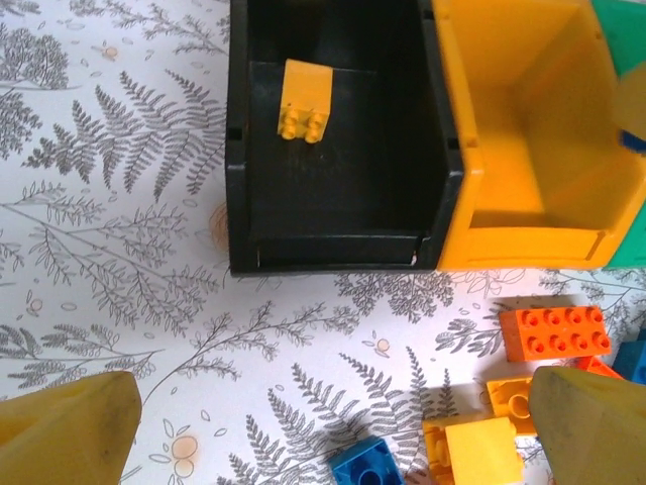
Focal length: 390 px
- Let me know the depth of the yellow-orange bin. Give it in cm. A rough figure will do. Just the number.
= 29
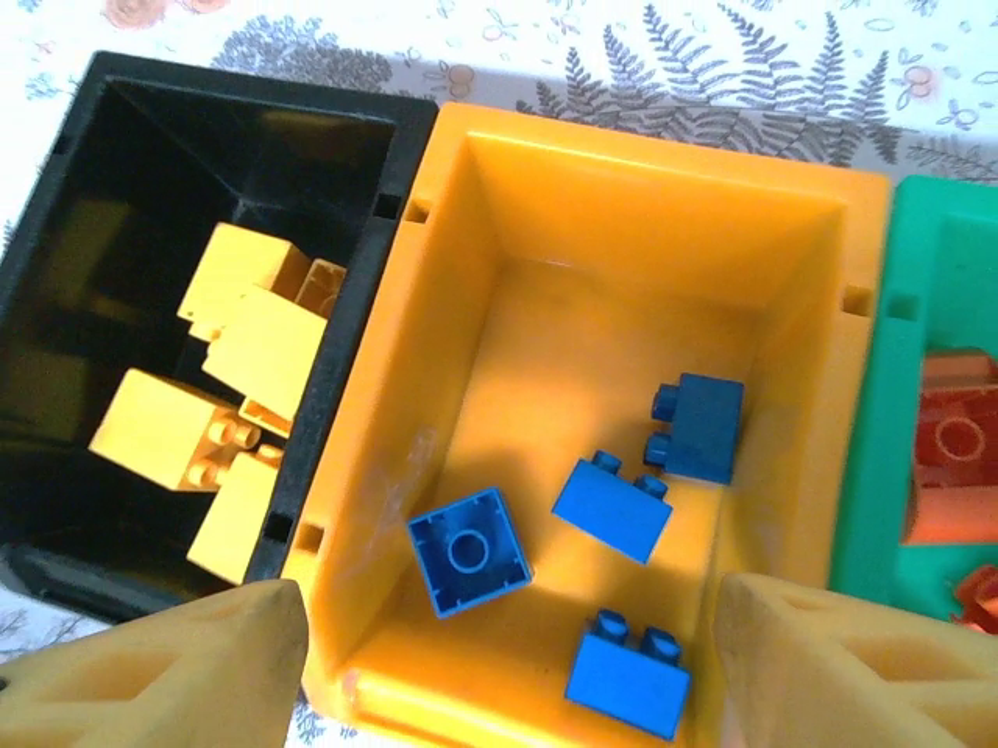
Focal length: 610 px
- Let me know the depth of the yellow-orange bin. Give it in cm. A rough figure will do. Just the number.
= 23
